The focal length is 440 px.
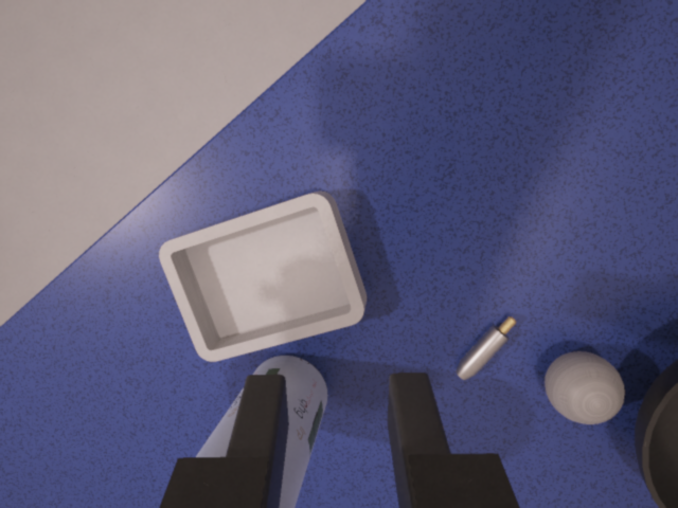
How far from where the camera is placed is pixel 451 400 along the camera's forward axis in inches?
11.31

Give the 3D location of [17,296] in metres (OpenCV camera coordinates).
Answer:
(-1.032, 0.138, 1.420)

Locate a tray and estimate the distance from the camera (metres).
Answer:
(266, 277), 0.284 metres

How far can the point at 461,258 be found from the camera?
268 mm

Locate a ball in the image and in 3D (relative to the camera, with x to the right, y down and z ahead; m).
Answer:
(584,387), at (0.131, 0.072, 0.236)

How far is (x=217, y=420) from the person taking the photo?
1.033 ft

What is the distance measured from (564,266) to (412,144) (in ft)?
0.375

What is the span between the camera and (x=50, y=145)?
129.7 centimetres

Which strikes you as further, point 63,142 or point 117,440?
point 63,142

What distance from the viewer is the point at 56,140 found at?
129.1 cm

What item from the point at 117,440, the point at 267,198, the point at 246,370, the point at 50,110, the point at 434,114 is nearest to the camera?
the point at 434,114

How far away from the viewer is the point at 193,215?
0.936ft

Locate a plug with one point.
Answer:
(484, 349)

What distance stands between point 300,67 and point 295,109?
2.4cm

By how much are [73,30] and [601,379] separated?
4.851ft

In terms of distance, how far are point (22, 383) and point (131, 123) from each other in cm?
108.7

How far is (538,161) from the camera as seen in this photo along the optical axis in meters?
0.250

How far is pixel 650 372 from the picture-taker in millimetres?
266

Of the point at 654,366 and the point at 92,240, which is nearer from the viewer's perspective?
the point at 654,366

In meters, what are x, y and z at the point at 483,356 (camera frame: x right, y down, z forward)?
(0.087, 0.061, 0.265)
